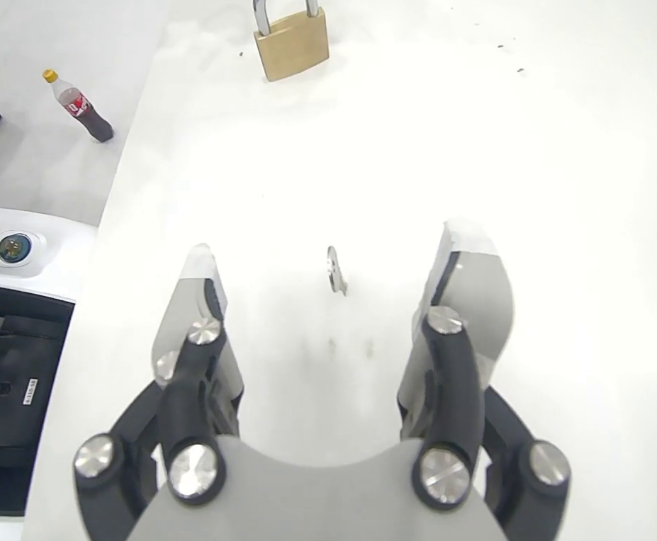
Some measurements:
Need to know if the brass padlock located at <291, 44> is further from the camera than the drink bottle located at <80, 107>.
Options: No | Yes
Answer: No
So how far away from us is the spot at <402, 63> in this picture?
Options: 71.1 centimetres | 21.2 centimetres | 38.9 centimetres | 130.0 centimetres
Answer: 21.2 centimetres
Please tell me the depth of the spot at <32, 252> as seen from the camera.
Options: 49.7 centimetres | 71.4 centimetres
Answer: 49.7 centimetres
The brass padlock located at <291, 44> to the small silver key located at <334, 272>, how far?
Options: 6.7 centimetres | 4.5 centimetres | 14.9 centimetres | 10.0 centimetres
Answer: 14.9 centimetres
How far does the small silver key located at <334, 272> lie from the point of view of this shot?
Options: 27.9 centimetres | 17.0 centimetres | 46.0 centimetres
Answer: 17.0 centimetres
